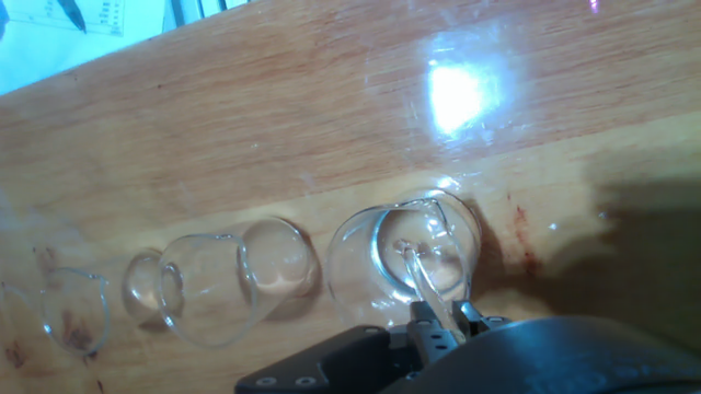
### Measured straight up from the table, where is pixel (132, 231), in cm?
0 cm

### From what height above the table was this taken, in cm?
38 cm

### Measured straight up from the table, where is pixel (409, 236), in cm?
3 cm

